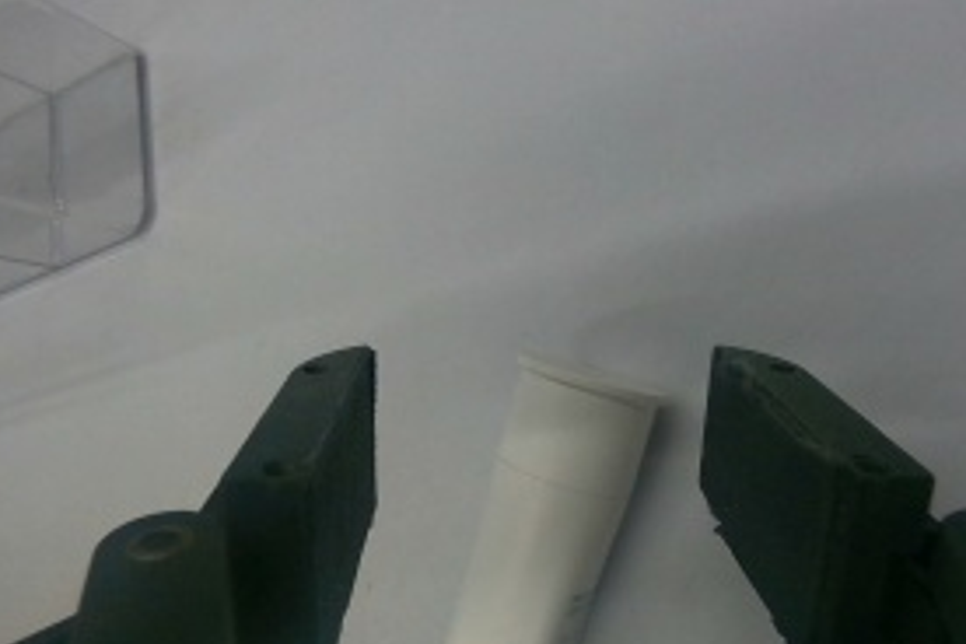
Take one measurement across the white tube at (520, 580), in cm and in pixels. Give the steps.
Actual span ≈ 2.2 cm
Edges: (470, 566), (588, 599)
Apparent span = √((588 - 470)² + (599 - 566)²) = 123 px
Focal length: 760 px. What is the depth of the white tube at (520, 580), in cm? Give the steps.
Depth = focal length · actual span / apparent span = 760 · 2.2 / 123 = 13.6 cm
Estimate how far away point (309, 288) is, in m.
0.19
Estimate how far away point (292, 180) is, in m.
0.19
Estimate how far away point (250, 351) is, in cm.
19.5
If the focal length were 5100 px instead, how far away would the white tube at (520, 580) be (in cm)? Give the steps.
Depth = focal length · actual span / apparent span = 5100 · 2.2 / 123 = 91.2 cm
